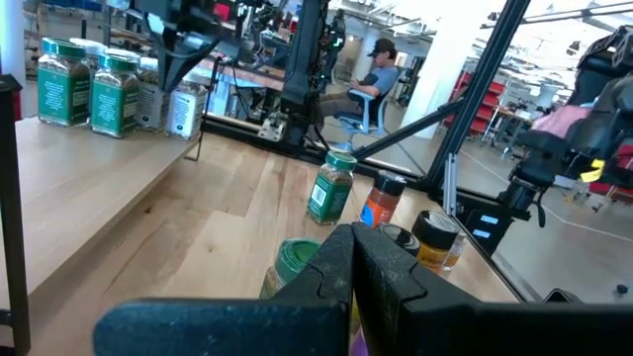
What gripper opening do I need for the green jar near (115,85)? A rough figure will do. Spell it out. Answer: six centimetres
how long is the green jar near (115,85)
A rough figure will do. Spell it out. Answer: eleven centimetres
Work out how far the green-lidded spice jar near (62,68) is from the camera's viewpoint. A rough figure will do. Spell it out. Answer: forty centimetres
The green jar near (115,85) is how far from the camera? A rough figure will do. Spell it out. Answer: forty-two centimetres
